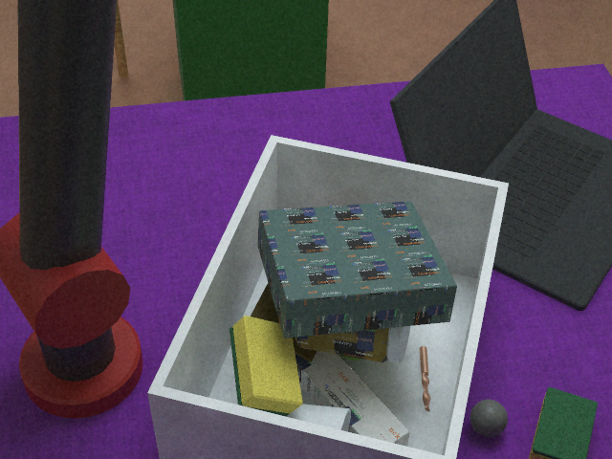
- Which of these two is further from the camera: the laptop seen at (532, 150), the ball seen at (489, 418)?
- I'd go with the laptop.
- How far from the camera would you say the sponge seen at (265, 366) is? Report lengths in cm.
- About 97.4 centimetres.
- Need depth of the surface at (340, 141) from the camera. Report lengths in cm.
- 143.4 centimetres or so.
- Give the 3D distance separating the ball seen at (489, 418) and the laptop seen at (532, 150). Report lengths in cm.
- Just about 50.9 centimetres.
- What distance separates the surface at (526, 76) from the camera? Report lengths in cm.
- It's about 143.7 centimetres away.
